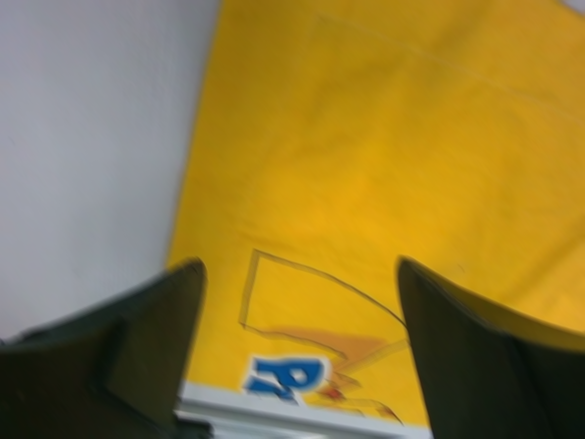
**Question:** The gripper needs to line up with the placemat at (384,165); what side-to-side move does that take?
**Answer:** 5.2 cm to the right

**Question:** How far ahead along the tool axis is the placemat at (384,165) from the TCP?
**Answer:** 8.8 cm

